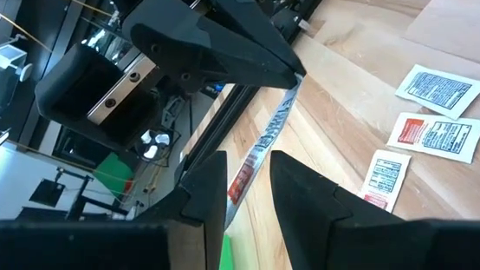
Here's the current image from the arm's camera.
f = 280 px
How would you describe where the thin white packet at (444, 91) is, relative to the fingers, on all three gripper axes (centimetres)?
15.9 right; 0.1 up; 11.1 forward
